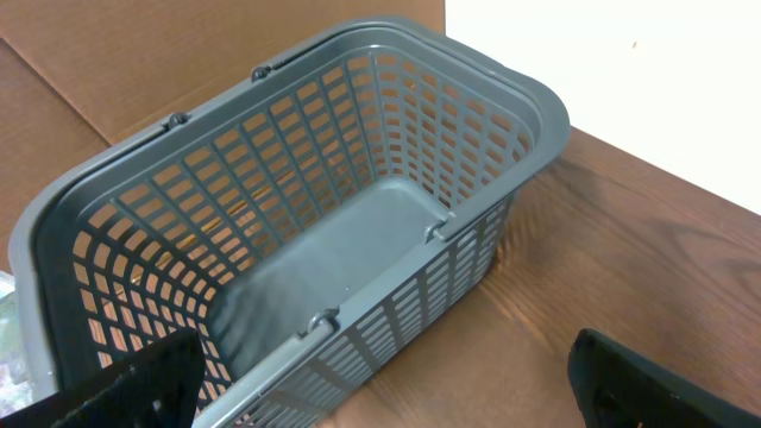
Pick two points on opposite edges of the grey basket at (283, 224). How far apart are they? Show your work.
Actual size ≈ 42.1 cm
Edge pixels: (35, 383), (555, 95)
Apparent size = √((555 − 35)² + (383 − 95)²) = 594 px
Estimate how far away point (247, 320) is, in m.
0.535
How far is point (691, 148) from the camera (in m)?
0.543
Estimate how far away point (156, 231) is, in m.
0.417
